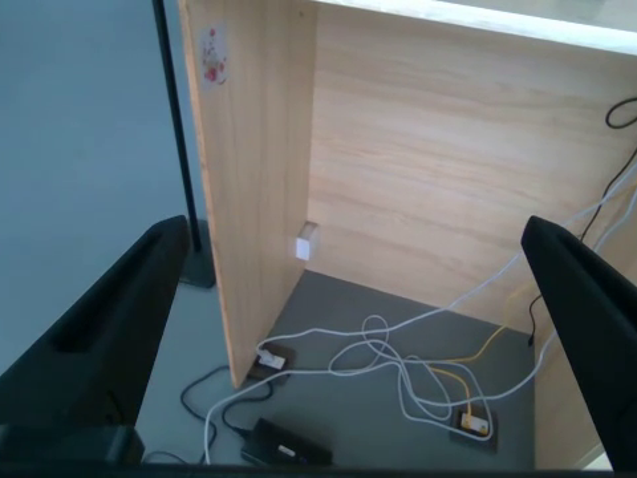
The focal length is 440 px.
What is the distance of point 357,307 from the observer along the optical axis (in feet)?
4.43

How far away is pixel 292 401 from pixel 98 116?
1.61m

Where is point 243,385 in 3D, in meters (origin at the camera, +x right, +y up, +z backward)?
(-0.202, -0.393, -1.172)

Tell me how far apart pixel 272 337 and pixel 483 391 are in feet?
1.98

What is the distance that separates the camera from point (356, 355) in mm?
1242

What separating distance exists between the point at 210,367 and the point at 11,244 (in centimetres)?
87.4

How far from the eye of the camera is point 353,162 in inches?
45.00

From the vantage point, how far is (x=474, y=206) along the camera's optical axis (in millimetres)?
1114

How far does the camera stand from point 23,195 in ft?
5.49

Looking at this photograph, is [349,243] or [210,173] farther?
[349,243]

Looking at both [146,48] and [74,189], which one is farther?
[146,48]

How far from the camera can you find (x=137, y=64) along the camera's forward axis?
90.91 inches

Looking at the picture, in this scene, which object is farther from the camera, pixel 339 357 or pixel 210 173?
pixel 339 357

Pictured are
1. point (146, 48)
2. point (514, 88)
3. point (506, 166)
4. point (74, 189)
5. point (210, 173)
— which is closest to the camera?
point (210, 173)

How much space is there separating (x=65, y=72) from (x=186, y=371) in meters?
1.86

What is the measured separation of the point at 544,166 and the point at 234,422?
3.208 ft

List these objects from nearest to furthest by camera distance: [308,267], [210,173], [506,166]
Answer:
[210,173] → [506,166] → [308,267]

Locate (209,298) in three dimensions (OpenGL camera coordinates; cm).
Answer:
(-34.0, -18.4, -136.1)

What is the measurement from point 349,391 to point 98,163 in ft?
4.49

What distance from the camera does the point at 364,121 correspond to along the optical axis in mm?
1068

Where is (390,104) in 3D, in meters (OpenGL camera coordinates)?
(0.167, 0.313, -1.022)

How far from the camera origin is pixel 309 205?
127.5cm

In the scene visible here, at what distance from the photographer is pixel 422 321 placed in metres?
1.32
